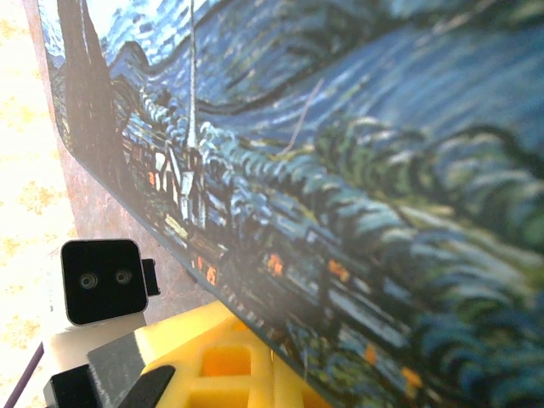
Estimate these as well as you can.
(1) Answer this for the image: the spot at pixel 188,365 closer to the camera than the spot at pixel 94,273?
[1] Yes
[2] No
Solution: [1]
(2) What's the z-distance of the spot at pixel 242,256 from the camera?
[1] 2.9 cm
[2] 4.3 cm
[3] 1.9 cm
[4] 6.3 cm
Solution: [4]
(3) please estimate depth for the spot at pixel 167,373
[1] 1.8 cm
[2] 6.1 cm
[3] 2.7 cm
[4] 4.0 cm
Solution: [2]
